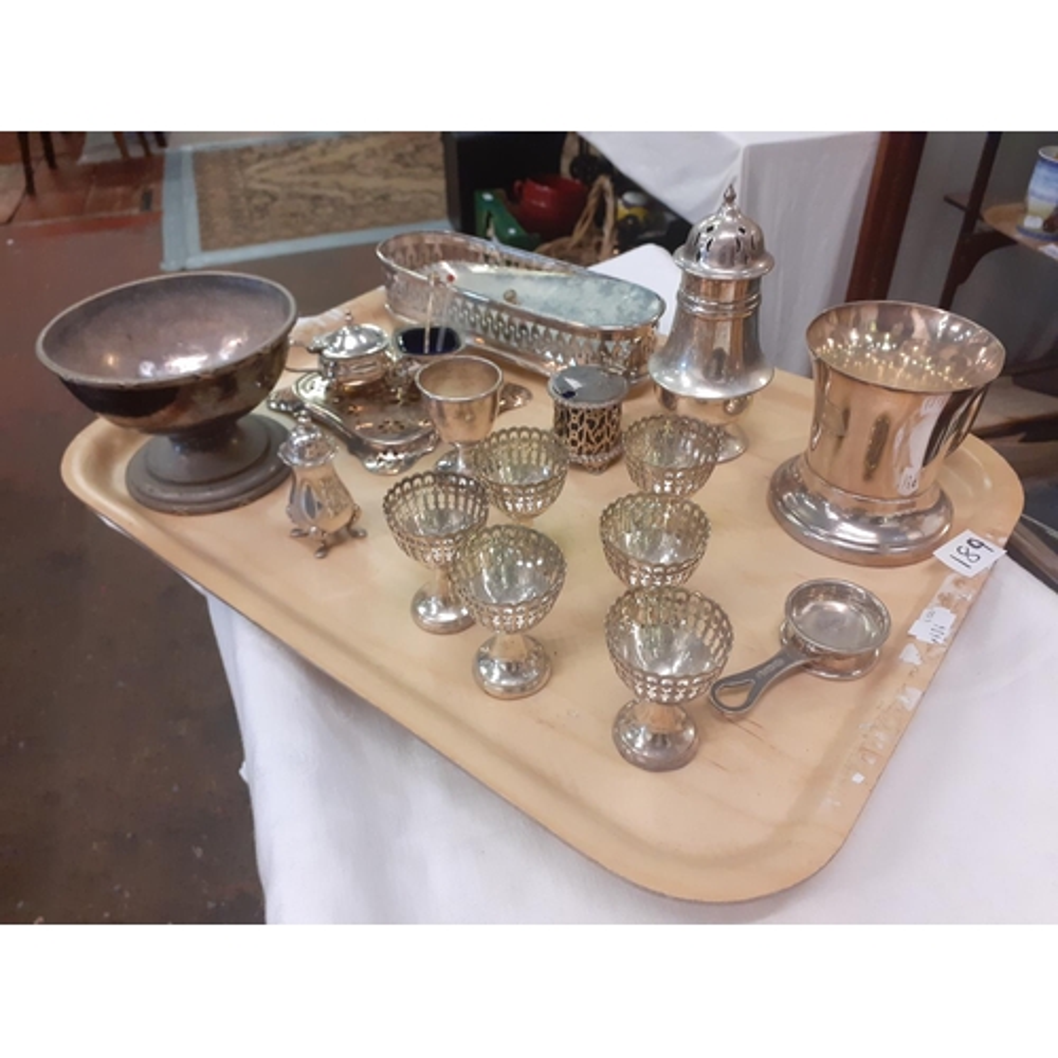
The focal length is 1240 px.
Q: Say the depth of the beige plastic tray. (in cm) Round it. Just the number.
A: 56
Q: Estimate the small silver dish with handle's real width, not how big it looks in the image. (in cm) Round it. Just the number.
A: 5
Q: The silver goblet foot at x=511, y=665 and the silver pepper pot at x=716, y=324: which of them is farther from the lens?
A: silver pepper pot
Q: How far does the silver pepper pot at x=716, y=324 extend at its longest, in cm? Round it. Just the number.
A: 15
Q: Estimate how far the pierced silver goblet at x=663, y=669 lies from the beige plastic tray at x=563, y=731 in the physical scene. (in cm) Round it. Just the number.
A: 5
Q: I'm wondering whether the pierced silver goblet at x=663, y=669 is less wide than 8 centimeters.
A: Yes
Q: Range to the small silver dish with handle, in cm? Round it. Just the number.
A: 58
